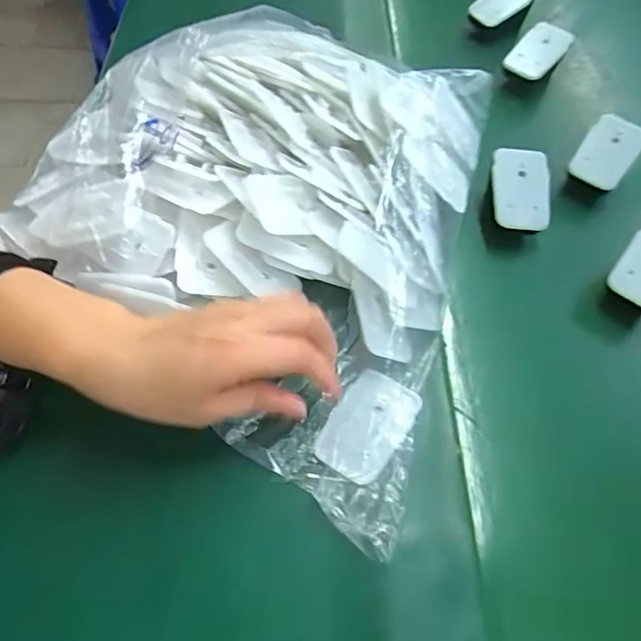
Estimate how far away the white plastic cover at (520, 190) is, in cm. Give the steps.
Edges: (520, 149), (520, 231)
Physical span ≈ 6.4 cm
Apparent span = 231 - 149 = 82 px
Focal length ≈ 520 px
Depth = focal length * physical span / apparent span = 520 * 6.4 / 82 = 40.6 cm
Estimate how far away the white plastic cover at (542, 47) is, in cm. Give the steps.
Edges: (559, 27), (517, 75)
Physical span ≈ 6.2 cm
Apparent span = sqrt((559 - 517)^2 + (75 - 27)^2) = 64 px
Depth = focal length * physical span / apparent span = 520 * 6.2 / 64 = 50.4 cm
